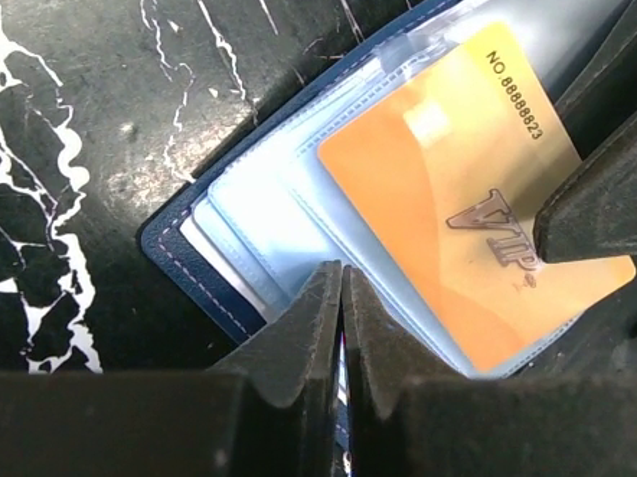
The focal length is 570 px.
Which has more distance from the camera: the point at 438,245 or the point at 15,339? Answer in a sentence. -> The point at 438,245 is the more distant one.
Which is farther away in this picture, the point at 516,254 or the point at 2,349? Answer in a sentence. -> The point at 516,254 is more distant.
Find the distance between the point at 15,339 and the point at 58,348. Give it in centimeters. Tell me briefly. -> Approximately 0.9 centimetres.
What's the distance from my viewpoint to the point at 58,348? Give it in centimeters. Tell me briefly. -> 12.8 centimetres or so.
